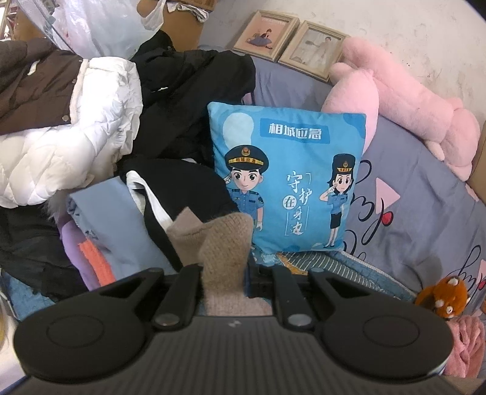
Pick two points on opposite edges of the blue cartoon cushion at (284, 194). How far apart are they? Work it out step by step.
True size ≈ 37.8 cm
Opposite edges: (281, 251), (290, 108)
Size in pixels = √((290 - 281)² + (251 - 108)²) = 143 px
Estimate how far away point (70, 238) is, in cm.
28.4
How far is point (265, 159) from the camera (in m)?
0.512
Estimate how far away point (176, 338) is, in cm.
4.9
